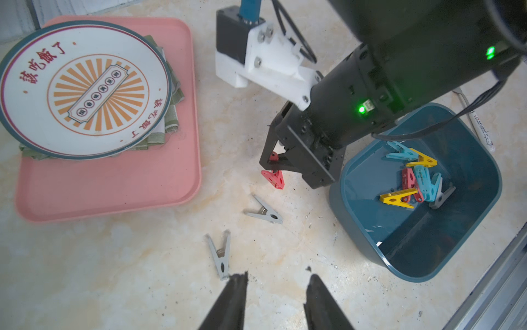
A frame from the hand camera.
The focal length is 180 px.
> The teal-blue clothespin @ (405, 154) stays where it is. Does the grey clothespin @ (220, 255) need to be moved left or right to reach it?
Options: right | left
right
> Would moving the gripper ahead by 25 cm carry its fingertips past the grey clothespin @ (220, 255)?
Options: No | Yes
Yes
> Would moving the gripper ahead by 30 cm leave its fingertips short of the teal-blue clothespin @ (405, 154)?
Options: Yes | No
No
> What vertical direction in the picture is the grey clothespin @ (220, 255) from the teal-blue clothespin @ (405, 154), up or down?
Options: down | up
down
